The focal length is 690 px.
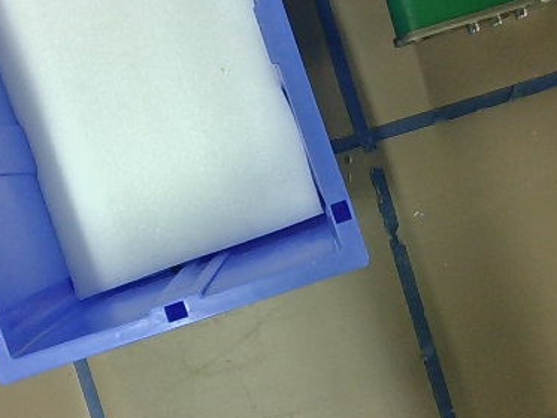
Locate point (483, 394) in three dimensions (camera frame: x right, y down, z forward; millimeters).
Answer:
(141, 128, 482)

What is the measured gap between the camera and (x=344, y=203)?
1.114 feet

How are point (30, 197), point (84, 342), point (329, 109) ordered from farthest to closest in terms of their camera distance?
point (329, 109) → point (30, 197) → point (84, 342)

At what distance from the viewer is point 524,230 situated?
0.47 meters

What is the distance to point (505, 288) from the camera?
1.556ft

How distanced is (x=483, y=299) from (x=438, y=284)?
0.03 metres

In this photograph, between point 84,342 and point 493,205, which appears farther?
point 493,205

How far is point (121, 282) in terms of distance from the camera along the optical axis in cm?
44.9

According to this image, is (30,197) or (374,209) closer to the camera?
(30,197)

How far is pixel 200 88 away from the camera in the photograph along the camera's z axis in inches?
17.30

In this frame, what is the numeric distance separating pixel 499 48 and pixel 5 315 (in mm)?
347

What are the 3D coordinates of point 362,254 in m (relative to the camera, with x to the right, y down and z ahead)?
(0.041, 0.022, 0.338)

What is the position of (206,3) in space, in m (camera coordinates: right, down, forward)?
(-0.045, -0.130, 0.435)

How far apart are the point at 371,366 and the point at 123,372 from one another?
17.5 cm

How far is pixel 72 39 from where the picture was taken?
43.9 centimetres

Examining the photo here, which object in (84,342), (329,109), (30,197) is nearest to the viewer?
(84,342)

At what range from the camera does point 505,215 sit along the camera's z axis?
47.0 cm

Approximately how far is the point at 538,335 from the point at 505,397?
0.161ft

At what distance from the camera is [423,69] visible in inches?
18.25

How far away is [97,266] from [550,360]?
0.31 metres

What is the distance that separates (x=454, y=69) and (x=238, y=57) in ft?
0.48

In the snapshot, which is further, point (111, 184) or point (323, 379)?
point (323, 379)

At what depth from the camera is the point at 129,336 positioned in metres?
0.35
